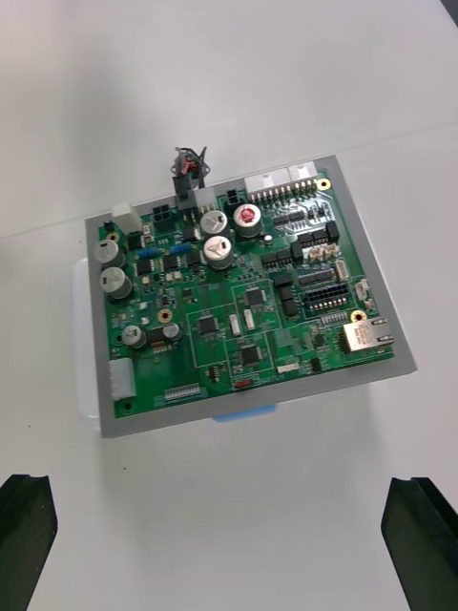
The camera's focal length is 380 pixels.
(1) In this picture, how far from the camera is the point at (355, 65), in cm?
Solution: Looks like 48.7 centimeters.
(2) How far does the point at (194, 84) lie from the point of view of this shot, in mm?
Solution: The camera is 519 millimeters from the point at (194, 84).
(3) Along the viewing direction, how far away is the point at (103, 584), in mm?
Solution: Depth: 330 millimeters.
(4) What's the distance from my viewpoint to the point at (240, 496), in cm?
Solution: Roughly 33.9 centimeters from the viewpoint.
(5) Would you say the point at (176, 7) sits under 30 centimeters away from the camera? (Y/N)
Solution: N.
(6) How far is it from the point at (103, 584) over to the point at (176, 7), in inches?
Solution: Estimated: 30.2 inches.
